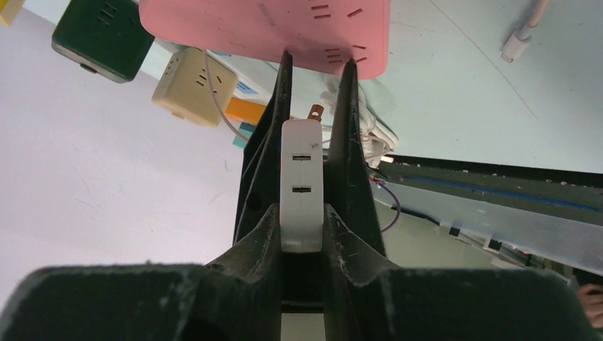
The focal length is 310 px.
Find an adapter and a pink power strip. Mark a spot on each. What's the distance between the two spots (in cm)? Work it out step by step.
Adapter: at (183, 95), depth ≈ 27.4 cm
Pink power strip: at (329, 31), depth ≈ 14.3 cm
Offset across the image ≈ 12.1 cm
Depth offset = 27.4 − 14.3 = 13.1 cm
Distance = √(offset across the image² + depth offset²) = √(12.1² + 13.1²) = 17.8 cm
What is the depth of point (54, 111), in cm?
67.4
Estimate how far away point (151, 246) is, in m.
0.797
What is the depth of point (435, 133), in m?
0.316
